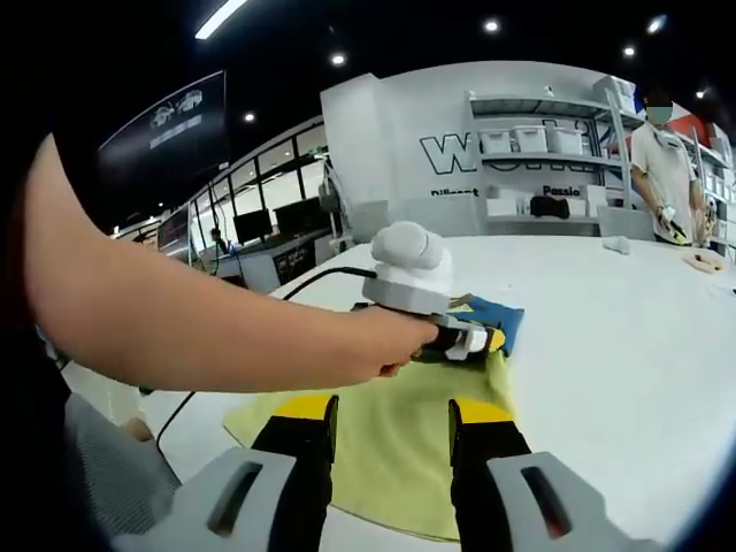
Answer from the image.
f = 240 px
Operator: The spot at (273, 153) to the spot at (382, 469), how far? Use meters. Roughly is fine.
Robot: 4.7 m.
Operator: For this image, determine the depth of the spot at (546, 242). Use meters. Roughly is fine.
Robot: 0.8 m.
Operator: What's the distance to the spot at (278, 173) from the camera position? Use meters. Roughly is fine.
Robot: 3.7 m.
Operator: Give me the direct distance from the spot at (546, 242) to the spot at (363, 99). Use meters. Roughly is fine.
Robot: 2.5 m.
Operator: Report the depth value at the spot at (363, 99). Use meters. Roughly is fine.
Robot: 2.1 m.
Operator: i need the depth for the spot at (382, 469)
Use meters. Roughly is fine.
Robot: 0.2 m.
